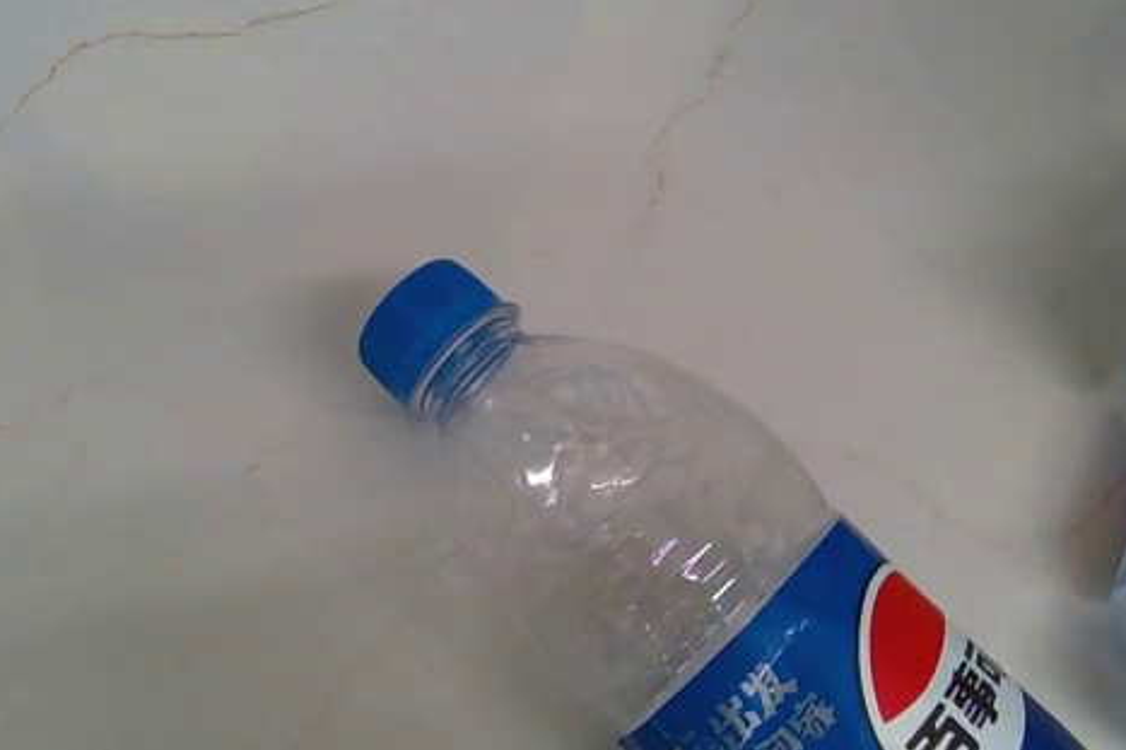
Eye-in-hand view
camera to the bottle at pixel [801, 700] distance pls
Answer:
16.0 cm
Tell me the actual length of the blue cap at pixel [437, 302].
Answer:
2.9 cm
